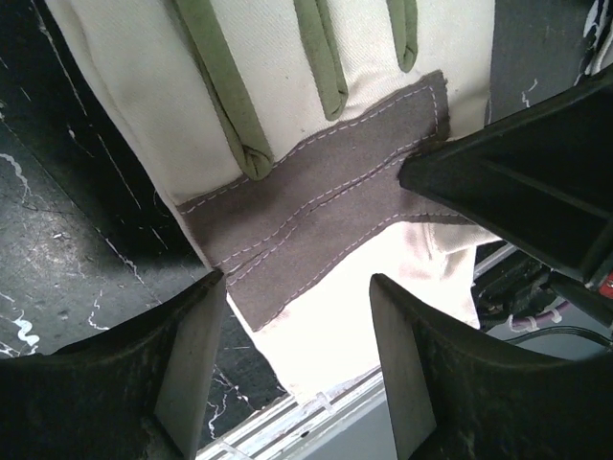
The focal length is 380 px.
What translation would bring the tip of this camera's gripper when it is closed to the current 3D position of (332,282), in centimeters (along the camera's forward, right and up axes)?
(3.7, 1.7, -0.6)

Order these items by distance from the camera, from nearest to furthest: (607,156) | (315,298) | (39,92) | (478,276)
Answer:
(39,92)
(607,156)
(315,298)
(478,276)

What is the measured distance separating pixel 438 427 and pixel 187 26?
11.0cm

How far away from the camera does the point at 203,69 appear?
0.103 m

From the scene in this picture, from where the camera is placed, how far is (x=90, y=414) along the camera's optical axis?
0.189 feet

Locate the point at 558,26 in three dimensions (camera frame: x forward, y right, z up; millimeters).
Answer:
(179, 125, 100)

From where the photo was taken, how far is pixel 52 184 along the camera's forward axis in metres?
0.113

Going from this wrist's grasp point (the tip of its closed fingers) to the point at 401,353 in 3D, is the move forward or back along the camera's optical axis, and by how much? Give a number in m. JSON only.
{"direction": "back", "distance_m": 0.047}

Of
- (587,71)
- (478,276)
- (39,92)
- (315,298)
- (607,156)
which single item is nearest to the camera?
(39,92)

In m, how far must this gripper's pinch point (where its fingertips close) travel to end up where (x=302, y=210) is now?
0.029

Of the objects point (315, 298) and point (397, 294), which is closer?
point (397, 294)

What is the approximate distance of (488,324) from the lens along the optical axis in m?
0.319

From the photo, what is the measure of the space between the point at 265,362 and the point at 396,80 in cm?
16.0

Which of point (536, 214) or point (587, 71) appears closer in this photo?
point (536, 214)

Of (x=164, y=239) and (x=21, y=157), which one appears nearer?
(x=21, y=157)

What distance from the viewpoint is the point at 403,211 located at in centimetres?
18.6

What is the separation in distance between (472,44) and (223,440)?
252 millimetres

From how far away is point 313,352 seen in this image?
0.671 ft

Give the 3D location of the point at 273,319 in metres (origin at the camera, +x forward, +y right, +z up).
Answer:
(0.177, -0.012, -0.040)

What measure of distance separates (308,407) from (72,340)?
0.174 meters

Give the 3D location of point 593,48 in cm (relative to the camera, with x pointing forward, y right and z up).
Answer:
(20.0, 15.8, 9.9)

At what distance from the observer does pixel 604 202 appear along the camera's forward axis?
0.124 metres

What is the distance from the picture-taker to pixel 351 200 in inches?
6.54

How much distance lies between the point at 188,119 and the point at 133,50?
0.073 feet

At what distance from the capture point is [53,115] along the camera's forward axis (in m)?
0.104

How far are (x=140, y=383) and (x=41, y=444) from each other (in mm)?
22

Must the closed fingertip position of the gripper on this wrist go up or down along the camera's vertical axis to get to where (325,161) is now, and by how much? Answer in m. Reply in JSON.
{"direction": "up", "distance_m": 0.046}
